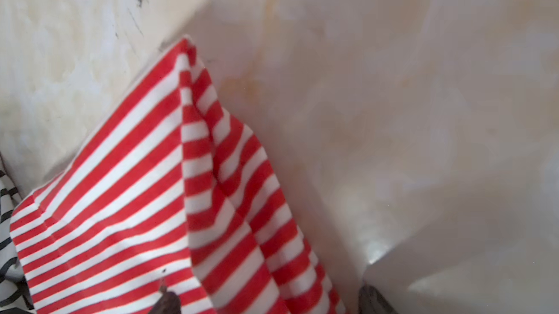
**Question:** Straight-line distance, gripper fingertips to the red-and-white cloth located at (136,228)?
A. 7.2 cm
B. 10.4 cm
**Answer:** A.

